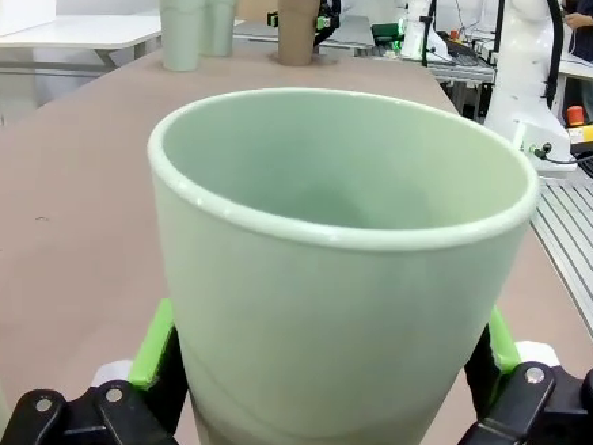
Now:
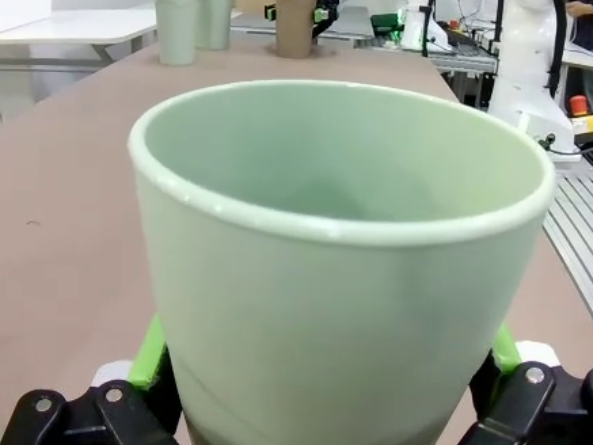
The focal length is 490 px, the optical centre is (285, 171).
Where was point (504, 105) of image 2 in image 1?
[501, 114]
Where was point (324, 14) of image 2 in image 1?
[326, 22]
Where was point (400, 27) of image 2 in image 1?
[401, 37]
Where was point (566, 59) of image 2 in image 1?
[564, 69]
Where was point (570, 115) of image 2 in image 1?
[567, 125]
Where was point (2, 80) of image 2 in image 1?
[4, 83]
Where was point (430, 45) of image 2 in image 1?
[430, 55]
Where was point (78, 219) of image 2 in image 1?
[86, 216]
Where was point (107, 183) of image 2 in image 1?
[115, 183]
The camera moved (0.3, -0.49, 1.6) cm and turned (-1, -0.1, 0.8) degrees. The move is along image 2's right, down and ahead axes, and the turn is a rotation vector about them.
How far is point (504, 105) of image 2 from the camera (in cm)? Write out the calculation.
In image 1: (501, 114)
Lens distortion: too large to triangulate
Depth ≈ 87.0 cm
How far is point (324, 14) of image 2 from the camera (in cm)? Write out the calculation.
In image 1: (326, 22)
Lens distortion: too large to triangulate
Depth ≈ 96.4 cm
